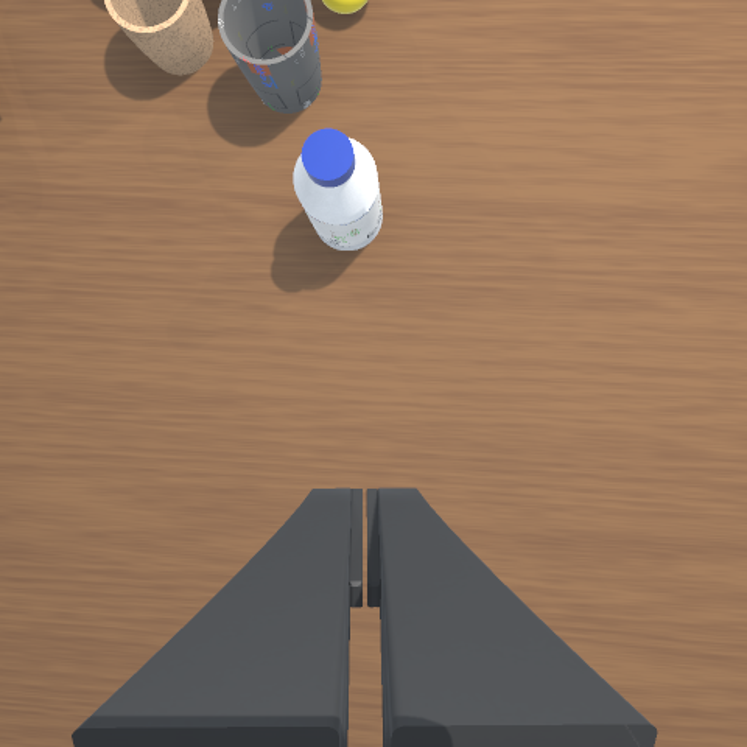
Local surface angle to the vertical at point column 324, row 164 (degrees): 90
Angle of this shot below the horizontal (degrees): 86
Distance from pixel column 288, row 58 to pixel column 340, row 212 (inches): 4.3
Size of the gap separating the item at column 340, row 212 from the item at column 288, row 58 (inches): 2.3
